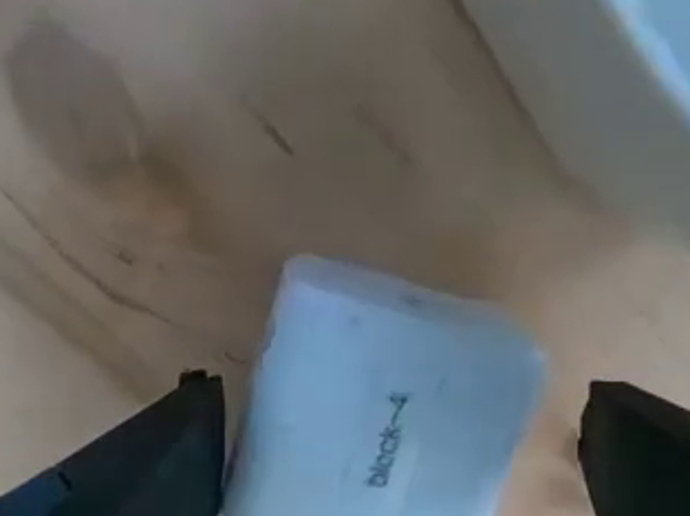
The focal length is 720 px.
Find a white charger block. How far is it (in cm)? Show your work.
Pixel: (378, 439)
Endpoints: (238, 422), (498, 499)
Apparent span = √((498 - 238)² + (499 - 422)²) = 271 px
Actual span ≈ 3.9 cm
Distance = focal length · actual span / apparent span = 720 · 3.9 / 271 = 10.4 cm
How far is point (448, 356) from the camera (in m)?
0.10
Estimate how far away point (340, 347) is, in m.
0.10
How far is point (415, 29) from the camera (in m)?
0.11
